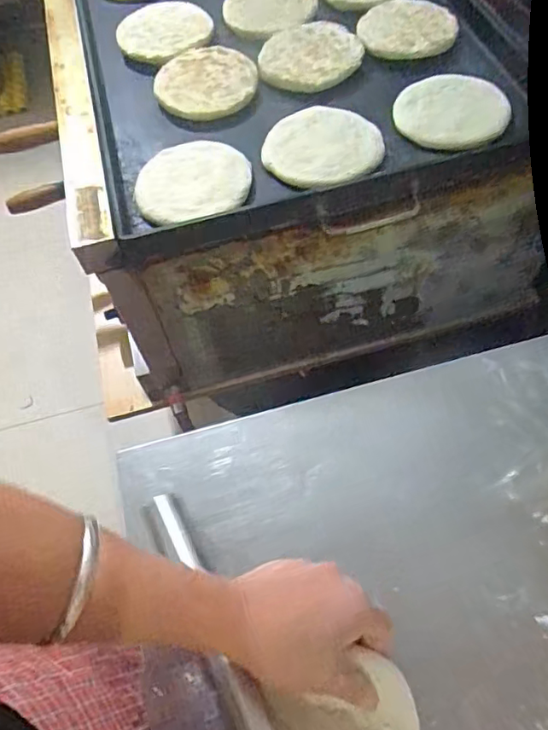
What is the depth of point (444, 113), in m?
0.631
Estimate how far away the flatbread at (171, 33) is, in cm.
72.9
